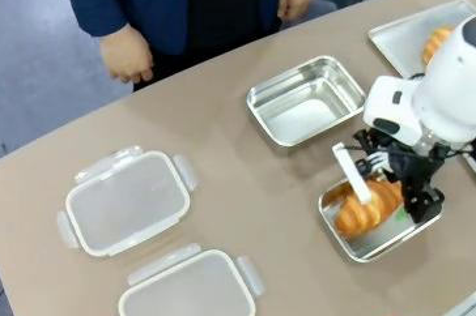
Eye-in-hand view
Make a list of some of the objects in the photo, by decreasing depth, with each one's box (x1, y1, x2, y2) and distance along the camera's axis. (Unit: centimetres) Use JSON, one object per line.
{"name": "croissant", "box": [421, 26, 454, 67], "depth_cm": 85.2}
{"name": "metal food container", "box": [247, 56, 365, 151], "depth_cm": 82.6}
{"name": "metal food container", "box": [319, 180, 442, 262], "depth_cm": 74.6}
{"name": "clear plastic lid", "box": [65, 151, 190, 256], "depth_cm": 74.1}
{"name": "croissant", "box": [335, 180, 403, 239], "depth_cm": 71.9}

